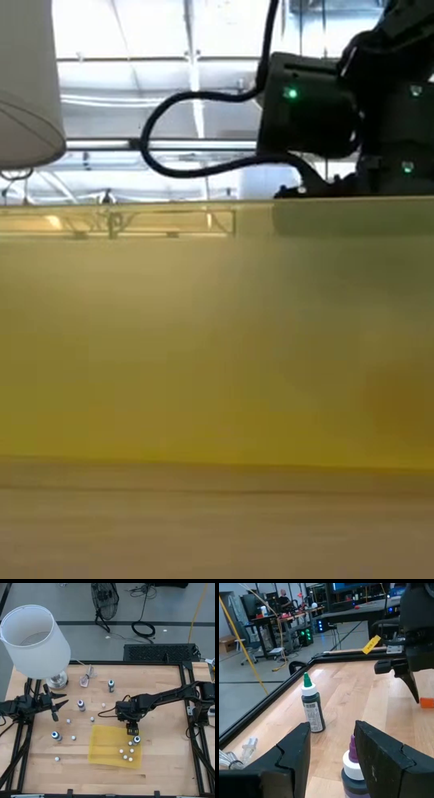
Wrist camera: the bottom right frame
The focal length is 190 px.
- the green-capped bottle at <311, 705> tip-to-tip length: 123 mm
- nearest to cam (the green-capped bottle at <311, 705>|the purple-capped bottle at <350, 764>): The purple-capped bottle
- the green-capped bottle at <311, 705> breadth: 33 mm
